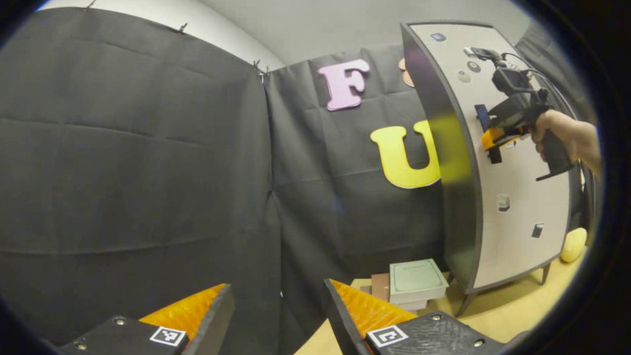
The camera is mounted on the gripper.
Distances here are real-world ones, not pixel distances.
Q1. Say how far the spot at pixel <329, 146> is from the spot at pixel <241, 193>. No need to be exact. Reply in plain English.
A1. Roughly 515 millimeters in a straight line.

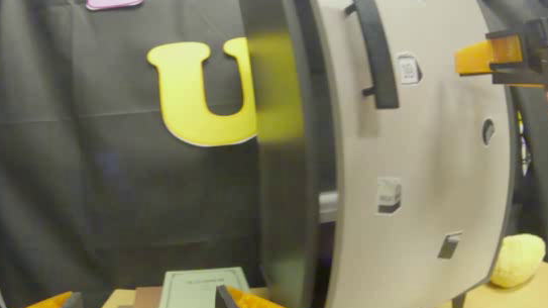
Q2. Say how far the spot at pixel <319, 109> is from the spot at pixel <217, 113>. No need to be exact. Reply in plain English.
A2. Roughly 538 millimeters in a straight line.

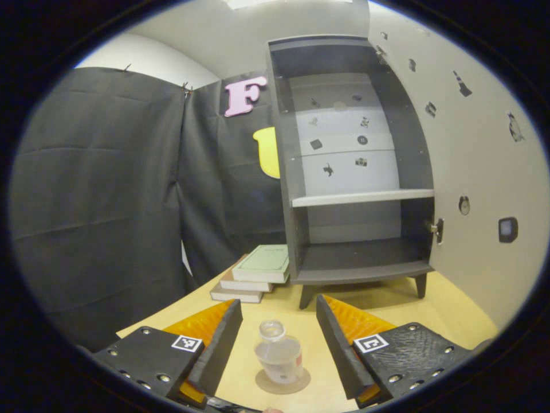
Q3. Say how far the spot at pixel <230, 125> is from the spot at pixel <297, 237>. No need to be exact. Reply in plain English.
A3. Roughly 926 millimeters in a straight line.

